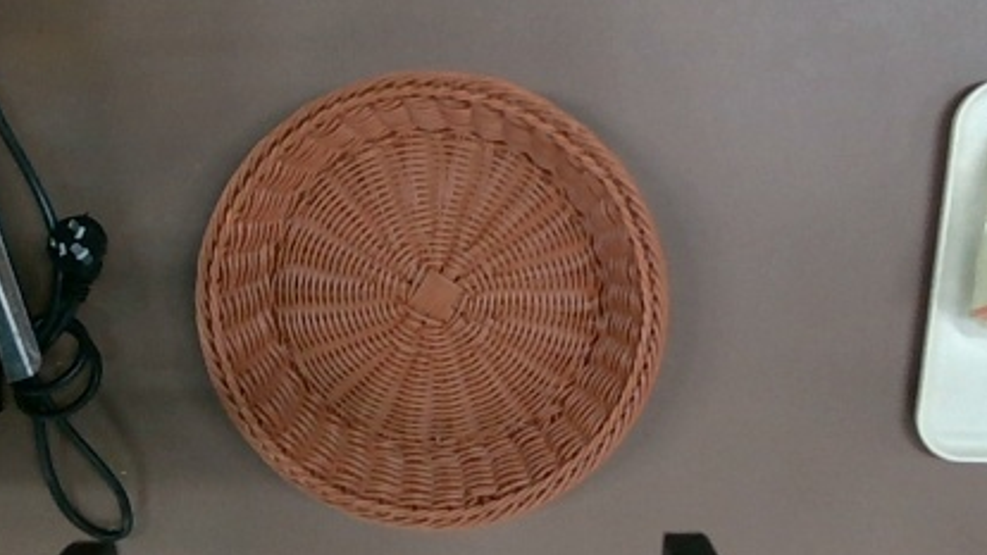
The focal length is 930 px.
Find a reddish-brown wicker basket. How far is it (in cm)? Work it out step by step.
Location: (430, 284)
Edges: (199, 301), (663, 301)
Span in pixels = 663 - 199 = 464 px
Real span ≈ 29.0 cm
Depth = focal length × real span / span in pixels = 930 × 29.0 / 464 = 58.1 cm
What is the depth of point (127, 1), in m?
0.60
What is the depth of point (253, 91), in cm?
60.7
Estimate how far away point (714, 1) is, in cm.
60.1
